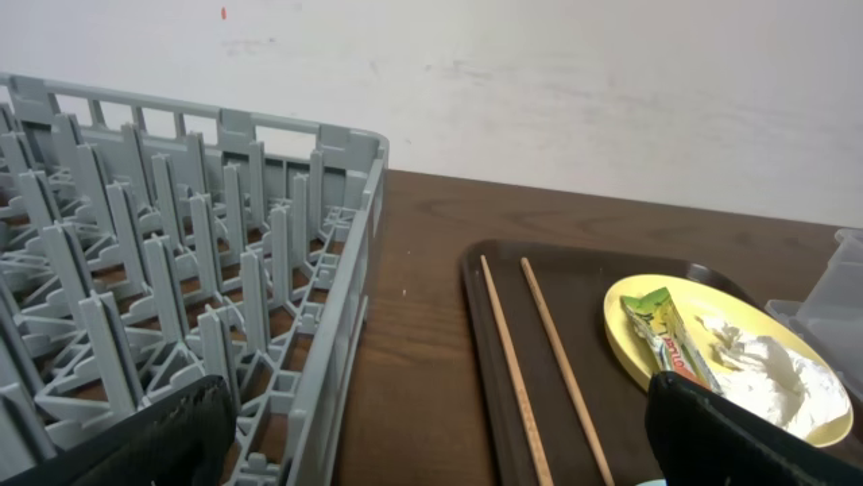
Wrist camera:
The yellow plate @ (699, 301) is located 42.4 centimeters from the end effector's fingertips.
